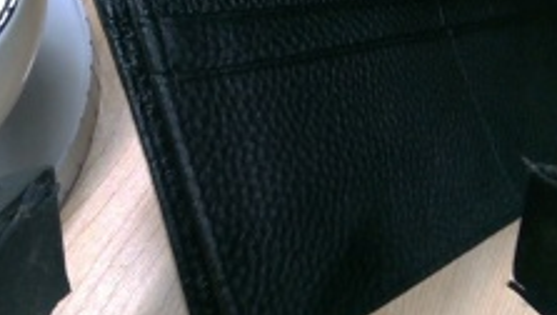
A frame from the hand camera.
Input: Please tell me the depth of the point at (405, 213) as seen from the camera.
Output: 12.5 cm
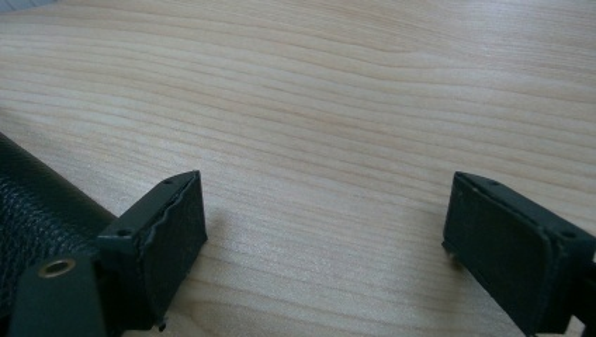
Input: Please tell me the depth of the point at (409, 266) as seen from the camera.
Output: 9.6 cm
